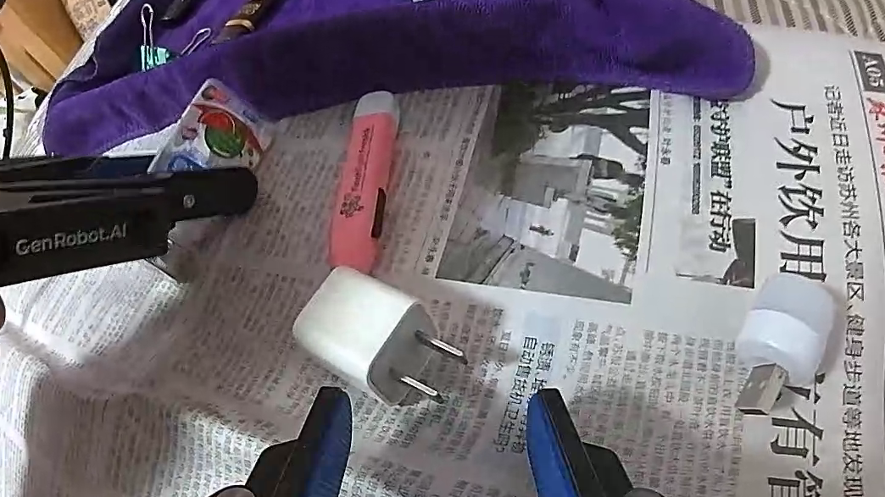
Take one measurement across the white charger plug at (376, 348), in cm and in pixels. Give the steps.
Physical span ≈ 2.7 cm
Opposite edges: (355, 386), (407, 295)
Span in the image = √((407 - 355)² + (386 - 295)²) = 105 px
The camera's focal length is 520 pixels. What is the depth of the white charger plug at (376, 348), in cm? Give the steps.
Distance = focal length × physical span / span in the image = 520 × 2.7 / 105 = 13.4 cm
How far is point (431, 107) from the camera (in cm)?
19.6
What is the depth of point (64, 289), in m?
0.22
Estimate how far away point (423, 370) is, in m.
0.15
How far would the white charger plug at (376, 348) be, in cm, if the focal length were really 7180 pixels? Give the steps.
Distance = focal length × physical span / span in the image = 7180 × 2.7 / 105 = 184.6 cm
